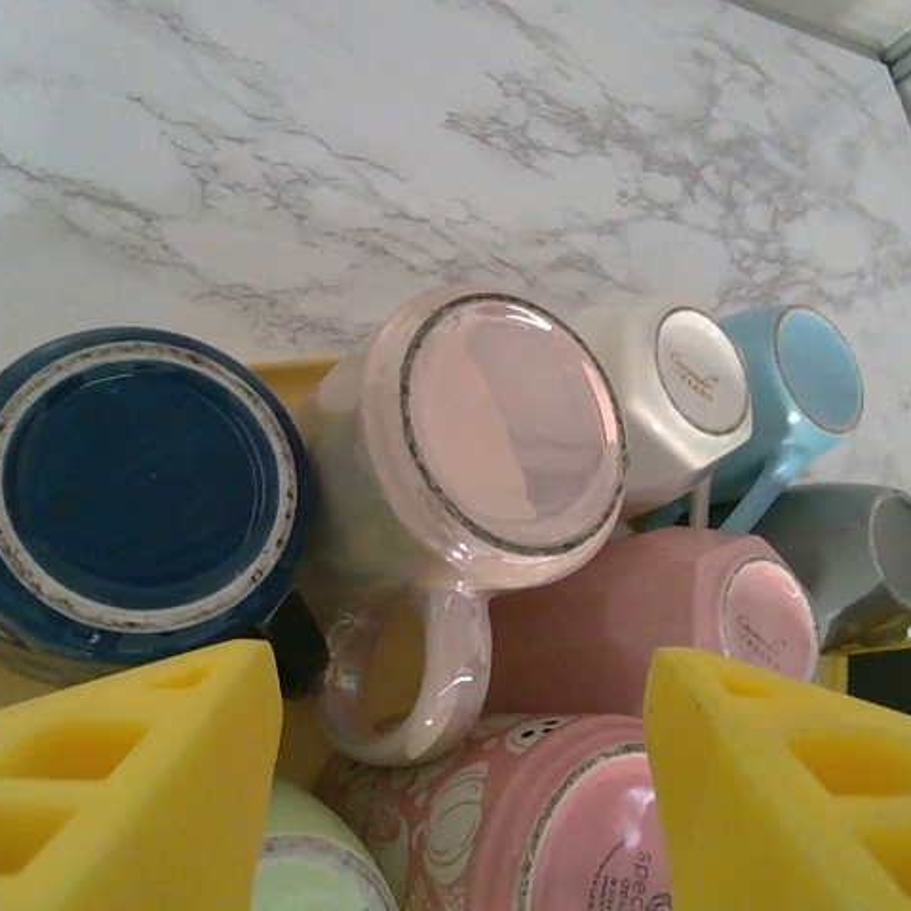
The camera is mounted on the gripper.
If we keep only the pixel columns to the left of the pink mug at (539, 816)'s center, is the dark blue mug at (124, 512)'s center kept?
Yes.

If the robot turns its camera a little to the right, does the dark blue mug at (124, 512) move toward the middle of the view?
No.

